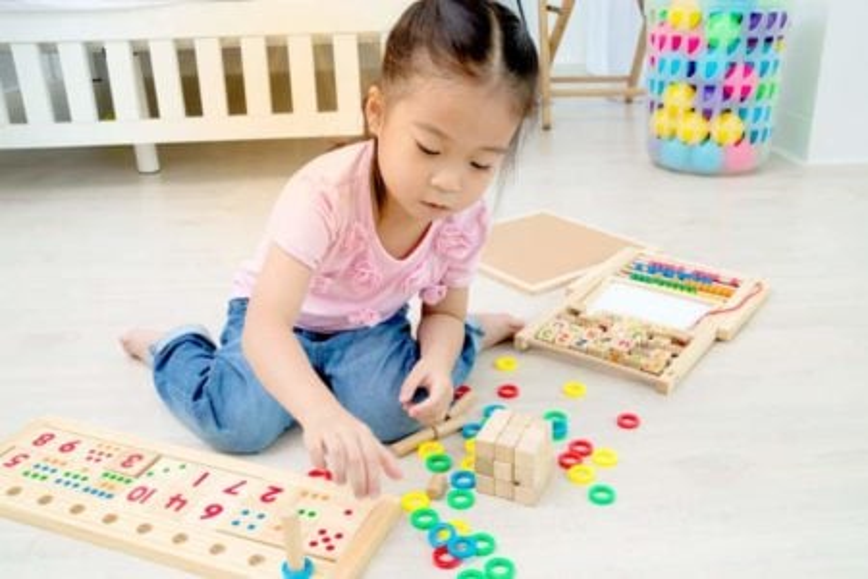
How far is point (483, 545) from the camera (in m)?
0.703
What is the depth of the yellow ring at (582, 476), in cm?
78.8
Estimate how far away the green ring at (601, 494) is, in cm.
76.0
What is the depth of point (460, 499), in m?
0.761
